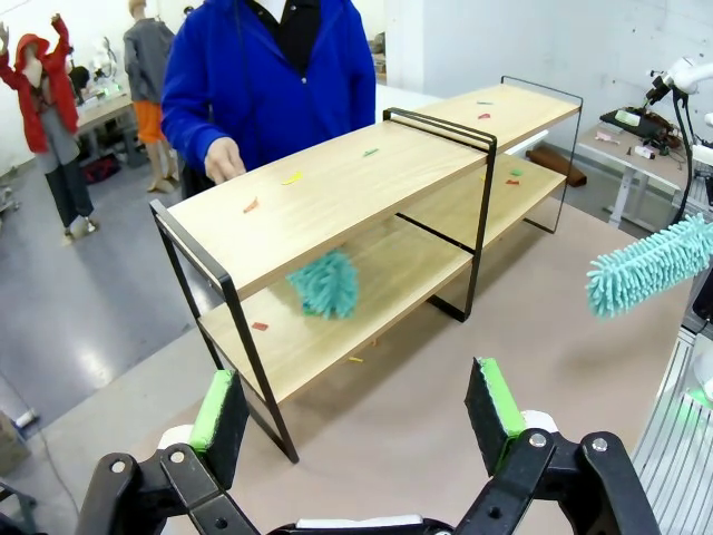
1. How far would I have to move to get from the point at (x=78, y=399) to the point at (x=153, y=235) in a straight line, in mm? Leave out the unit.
1366
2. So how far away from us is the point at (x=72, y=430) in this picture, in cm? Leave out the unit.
143.5
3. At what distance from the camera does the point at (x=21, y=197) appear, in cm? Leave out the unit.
346.6
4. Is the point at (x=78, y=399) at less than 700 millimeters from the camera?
No.
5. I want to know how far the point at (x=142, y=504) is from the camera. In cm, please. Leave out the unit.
8.1
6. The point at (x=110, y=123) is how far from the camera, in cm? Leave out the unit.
353.2
